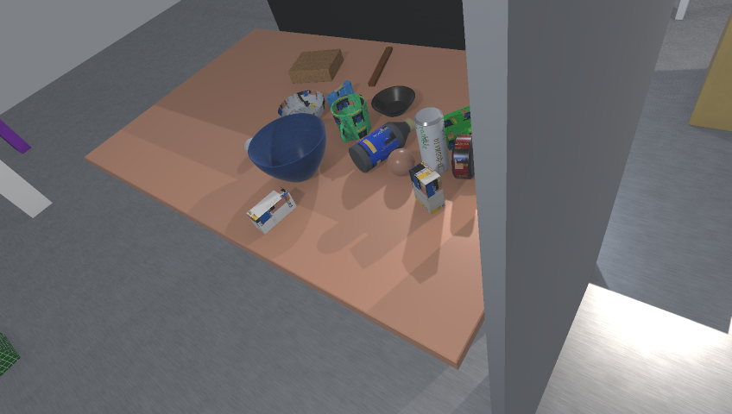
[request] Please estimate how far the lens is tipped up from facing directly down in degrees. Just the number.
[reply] 44
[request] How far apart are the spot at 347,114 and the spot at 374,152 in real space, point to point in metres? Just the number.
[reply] 0.20
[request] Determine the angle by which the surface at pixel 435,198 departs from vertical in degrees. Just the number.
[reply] 0
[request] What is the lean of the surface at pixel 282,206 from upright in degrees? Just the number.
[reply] 0
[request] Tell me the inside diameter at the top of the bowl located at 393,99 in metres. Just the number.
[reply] 0.10
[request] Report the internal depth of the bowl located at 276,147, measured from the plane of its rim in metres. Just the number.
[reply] 0.09
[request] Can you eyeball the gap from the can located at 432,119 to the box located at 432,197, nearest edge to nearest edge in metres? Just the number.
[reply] 0.04
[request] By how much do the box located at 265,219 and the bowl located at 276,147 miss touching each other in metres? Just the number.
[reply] 0.02
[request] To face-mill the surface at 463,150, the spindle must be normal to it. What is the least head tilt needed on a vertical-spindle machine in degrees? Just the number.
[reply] 30
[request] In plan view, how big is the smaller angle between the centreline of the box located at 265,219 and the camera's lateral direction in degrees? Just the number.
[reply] 46
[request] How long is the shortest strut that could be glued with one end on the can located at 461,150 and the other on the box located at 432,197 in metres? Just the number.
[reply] 0.04
